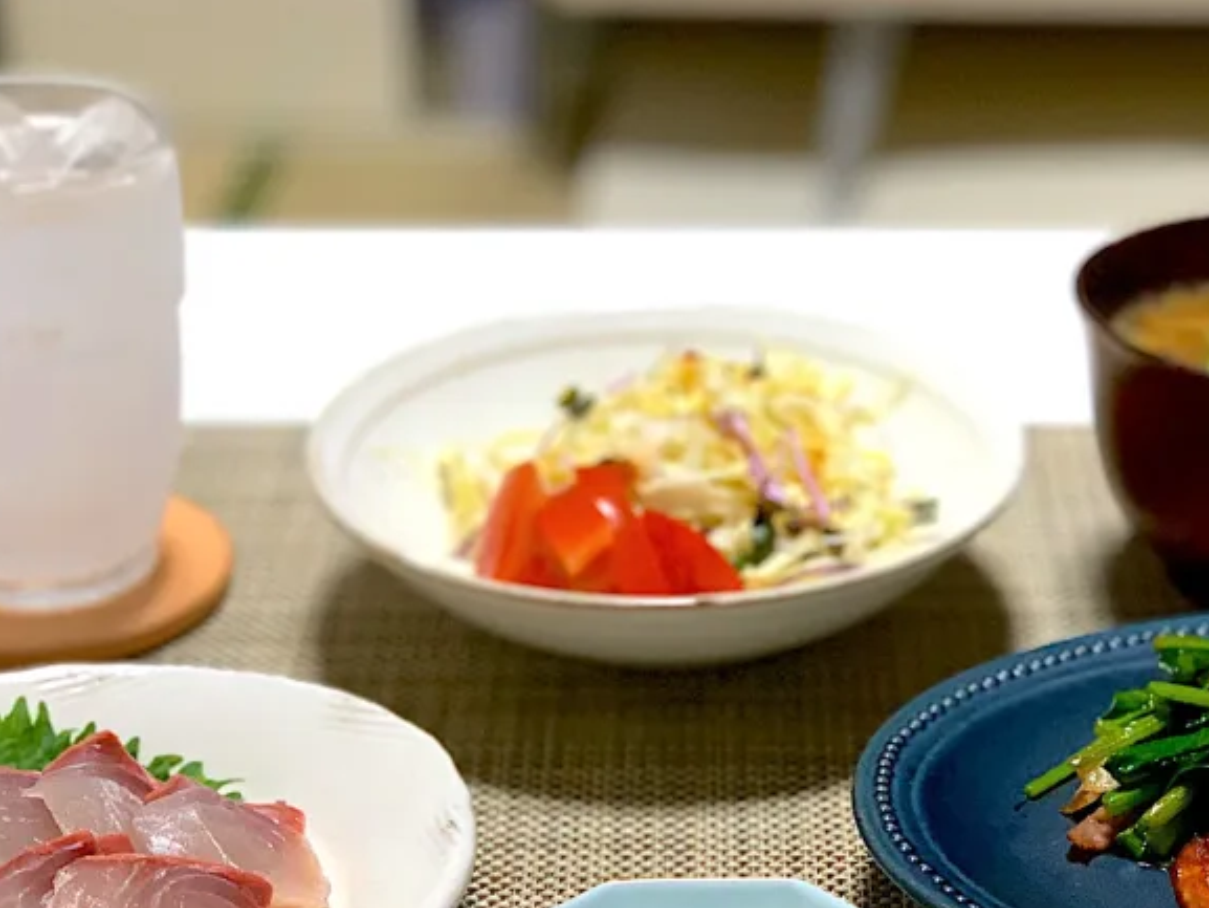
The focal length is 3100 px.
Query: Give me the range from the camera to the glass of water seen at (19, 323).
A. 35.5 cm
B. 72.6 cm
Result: B
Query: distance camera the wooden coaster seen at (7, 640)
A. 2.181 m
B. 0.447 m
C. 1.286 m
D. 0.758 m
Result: D
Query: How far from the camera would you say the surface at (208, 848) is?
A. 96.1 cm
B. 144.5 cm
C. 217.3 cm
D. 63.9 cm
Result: D
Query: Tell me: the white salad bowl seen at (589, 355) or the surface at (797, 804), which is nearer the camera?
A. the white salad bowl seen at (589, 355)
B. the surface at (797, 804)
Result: B
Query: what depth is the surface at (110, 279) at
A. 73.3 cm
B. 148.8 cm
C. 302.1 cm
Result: A
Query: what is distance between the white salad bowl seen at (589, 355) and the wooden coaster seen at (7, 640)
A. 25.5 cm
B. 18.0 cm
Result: B
